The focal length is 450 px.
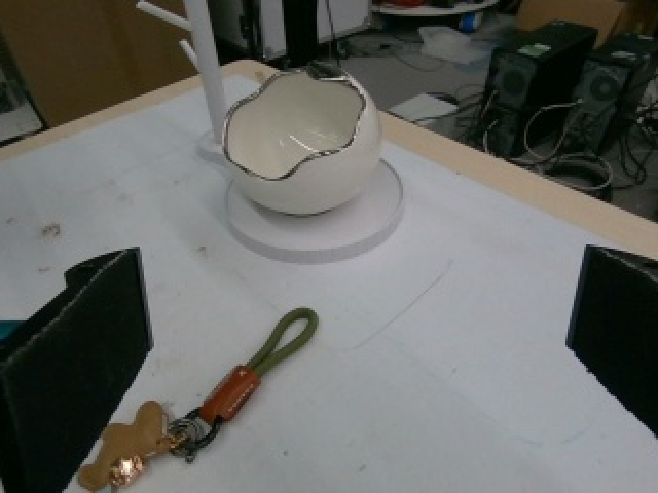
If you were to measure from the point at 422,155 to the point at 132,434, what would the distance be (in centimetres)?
39.1

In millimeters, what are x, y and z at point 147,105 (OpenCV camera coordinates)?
(-265, -205, 638)

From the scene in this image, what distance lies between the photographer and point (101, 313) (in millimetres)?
72

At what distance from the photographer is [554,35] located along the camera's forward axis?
1.553 metres

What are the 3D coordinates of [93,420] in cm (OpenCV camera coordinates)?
(-3.8, 2.8, 6.9)

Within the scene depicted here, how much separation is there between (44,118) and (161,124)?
5.212 feet

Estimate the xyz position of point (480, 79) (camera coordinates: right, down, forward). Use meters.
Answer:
(0.728, -0.810, 2.183)

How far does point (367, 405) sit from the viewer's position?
0.901 feet

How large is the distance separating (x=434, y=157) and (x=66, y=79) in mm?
1799

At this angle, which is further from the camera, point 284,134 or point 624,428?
point 284,134

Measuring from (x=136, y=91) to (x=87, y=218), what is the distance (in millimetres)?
1745

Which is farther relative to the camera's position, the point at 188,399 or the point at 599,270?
the point at 188,399

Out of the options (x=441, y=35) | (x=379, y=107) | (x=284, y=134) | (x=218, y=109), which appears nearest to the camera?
(x=284, y=134)

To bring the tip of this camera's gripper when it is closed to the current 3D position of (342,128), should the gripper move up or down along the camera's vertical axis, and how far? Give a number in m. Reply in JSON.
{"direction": "up", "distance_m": 0.112}

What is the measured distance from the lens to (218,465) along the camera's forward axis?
9.82 inches

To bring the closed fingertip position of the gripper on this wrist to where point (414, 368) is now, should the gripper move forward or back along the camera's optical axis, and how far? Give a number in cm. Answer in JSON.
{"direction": "forward", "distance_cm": 18.0}

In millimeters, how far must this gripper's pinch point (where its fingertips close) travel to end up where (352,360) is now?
198

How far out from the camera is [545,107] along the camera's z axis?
149.3cm

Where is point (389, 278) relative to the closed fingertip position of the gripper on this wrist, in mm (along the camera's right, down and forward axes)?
(43, 19, 240)

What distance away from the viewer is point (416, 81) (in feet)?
7.192

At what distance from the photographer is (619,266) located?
0.079 meters

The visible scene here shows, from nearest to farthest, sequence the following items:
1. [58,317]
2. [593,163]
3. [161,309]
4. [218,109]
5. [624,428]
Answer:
1. [58,317]
2. [624,428]
3. [161,309]
4. [218,109]
5. [593,163]

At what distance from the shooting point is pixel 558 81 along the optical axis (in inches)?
60.88

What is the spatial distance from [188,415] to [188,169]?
0.290m

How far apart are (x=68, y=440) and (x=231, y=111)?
0.354 m

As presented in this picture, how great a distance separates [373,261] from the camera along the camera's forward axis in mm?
366

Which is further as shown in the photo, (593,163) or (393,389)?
(593,163)
